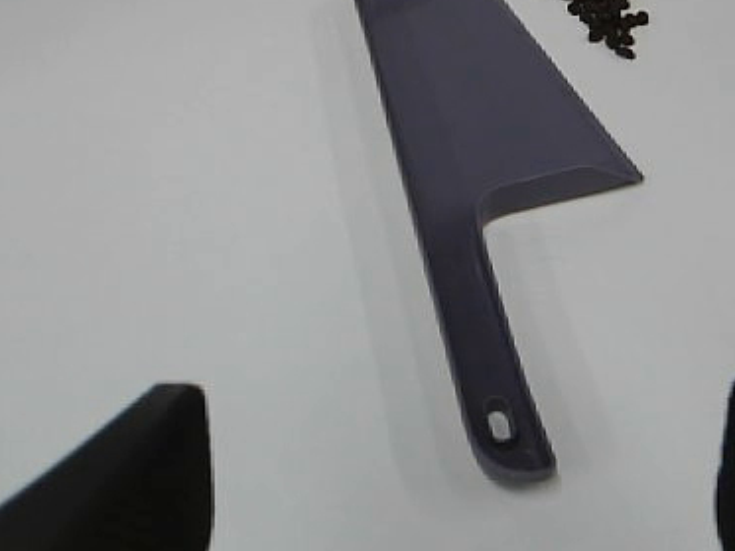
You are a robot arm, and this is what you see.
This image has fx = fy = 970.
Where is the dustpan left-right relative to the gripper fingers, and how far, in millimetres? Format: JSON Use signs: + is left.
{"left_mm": -13}

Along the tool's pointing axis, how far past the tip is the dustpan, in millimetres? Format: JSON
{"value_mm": 382}

